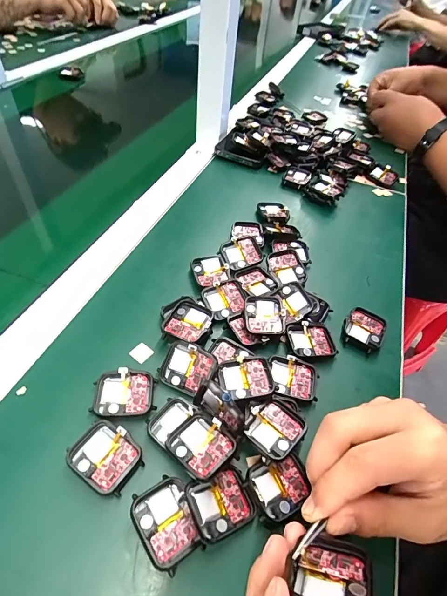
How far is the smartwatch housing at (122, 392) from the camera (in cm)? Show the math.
Edges: (95, 392), (153, 392)
Physical size: about 4.5 cm
Size in the image = 153 - 95 = 58 px
Focal length: about 340 px
Distance = focal length * physical size / size in the image = 340 * 4.5 / 58 = 26.4 cm
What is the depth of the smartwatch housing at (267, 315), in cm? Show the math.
Edges: (244, 315), (284, 315)
Physical size: about 3.8 cm
Size in the image = 284 - 244 = 40 px
Distance = focal length * physical size / size in the image = 340 * 3.8 / 40 = 32.3 cm
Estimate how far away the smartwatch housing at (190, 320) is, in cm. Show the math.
Edges: (161, 318), (213, 318)
Physical size: about 4.7 cm
Size in the image = 213 - 161 = 52 px
Distance = focal length * physical size / size in the image = 340 * 4.7 / 52 = 30.7 cm
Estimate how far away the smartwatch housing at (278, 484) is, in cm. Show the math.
Edges: (278, 461), (278, 523)
Physical size: about 4.3 cm
Size in the image = 523 - 461 = 62 px
Distance = focal length * physical size / size in the image = 340 * 4.3 / 62 = 23.6 cm
